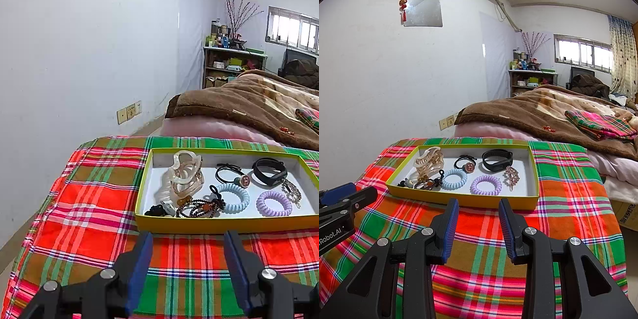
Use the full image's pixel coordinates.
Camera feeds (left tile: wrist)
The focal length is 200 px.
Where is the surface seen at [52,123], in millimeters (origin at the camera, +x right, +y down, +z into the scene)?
(-506, -181, 837)

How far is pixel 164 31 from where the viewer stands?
1.356m

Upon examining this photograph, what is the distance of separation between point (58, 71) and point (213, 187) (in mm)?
865

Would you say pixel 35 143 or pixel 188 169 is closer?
pixel 188 169

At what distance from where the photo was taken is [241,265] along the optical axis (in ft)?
0.244

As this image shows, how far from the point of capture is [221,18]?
206.0cm

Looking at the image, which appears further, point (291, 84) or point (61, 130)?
point (291, 84)

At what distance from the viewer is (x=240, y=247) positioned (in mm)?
88

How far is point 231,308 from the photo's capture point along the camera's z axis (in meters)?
0.145

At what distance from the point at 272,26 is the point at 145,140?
104.06 inches

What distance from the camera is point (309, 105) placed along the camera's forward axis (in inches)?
34.42

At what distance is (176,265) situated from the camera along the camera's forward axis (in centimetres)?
19.3

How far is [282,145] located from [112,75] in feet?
3.197

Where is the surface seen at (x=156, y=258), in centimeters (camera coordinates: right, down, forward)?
(-0.6, 10.9, 20.3)

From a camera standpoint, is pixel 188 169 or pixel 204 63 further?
pixel 204 63

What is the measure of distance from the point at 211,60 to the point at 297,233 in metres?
2.419

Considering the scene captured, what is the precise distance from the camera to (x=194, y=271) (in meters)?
0.184
